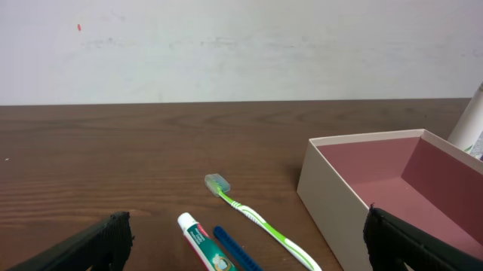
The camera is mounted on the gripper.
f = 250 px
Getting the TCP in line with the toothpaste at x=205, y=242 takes 4 cm to the left and 14 cm down.
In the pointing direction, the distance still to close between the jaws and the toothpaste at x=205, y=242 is 11 cm.
